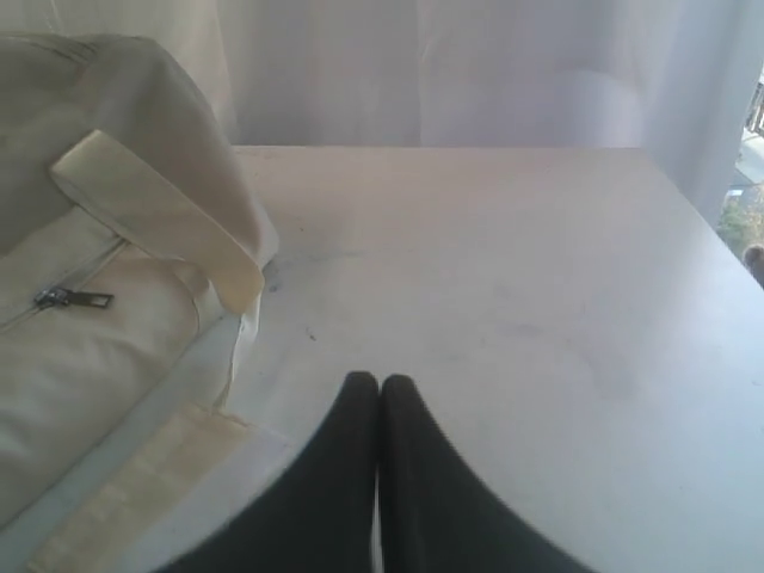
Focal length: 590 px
Where does the zipper slider sit laterally compared with the fingertips? 18.1 centimetres to the left.
does the bag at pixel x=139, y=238 fall within 13 centimetres of gripper tips
(yes/no) No.
Project the fingertip-to-zipper slider vector onto the approach axis: how long is it? Approx. 20.8 centimetres.
